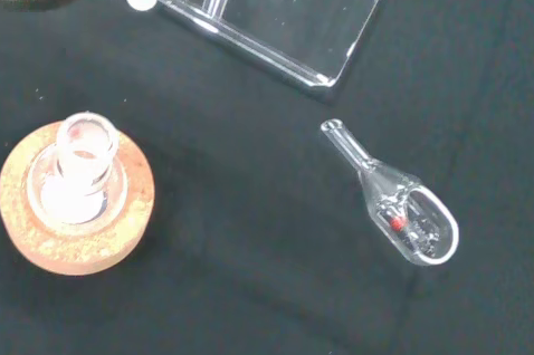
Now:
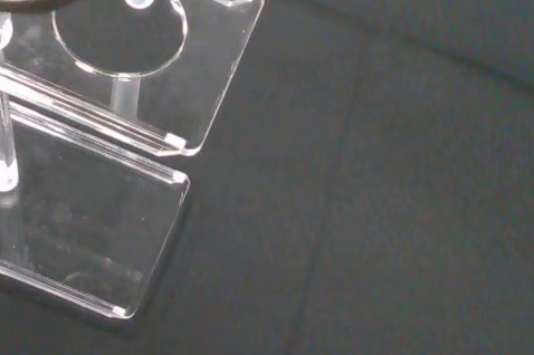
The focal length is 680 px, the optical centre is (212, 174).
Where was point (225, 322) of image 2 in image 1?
[410, 102]
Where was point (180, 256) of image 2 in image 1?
[374, 44]
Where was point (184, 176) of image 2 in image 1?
out of view
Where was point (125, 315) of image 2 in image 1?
[327, 82]
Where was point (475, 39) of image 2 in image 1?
out of view
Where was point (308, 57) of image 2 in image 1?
out of view
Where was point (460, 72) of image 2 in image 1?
out of view
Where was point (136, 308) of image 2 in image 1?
[336, 79]
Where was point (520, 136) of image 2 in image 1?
out of view
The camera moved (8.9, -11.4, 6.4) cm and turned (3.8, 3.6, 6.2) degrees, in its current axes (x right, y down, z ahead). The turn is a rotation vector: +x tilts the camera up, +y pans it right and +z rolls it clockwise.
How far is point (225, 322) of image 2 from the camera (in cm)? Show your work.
Same point in image 1: (410, 102)
Lens distortion: small
Without the rotation = (410, 102) rotated by (-3.8, -3.6, -6.2) degrees = (357, 130)
Disparity in y = 130 − 322 = -192 px
Pixels from centre = 130 − 174 = -44 px
Depth = (focal length × move down − pixels from centre × move ahead) ÷ disparity = (680 × (-11.4) − (-44) × 6.4) ÷ (-192) = (-7752 − (-281.6)) ÷ (-192) = -7470.4 ÷ (-192) = 38.9 cm
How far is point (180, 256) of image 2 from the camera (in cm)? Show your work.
Same point in image 1: (374, 44)
Lens distortion: small
Without the rotation = (374, 44) rotated by (-3.8, -3.6, -6.2) degrees = (316, 77)
Disparity in y = 77 − 256 = -179 px
Pixels from centre = 77 − 174 = -97 px
Depth = (focal length × move down − pixels from centre × move ahead) ÷ disparity = (680 × (-11.4) − (-97) × 6.4) ÷ (-179) = (-7752 − (-620.8)) ÷ (-179) = -7131.2 ÷ (-179) = 39.8 cm
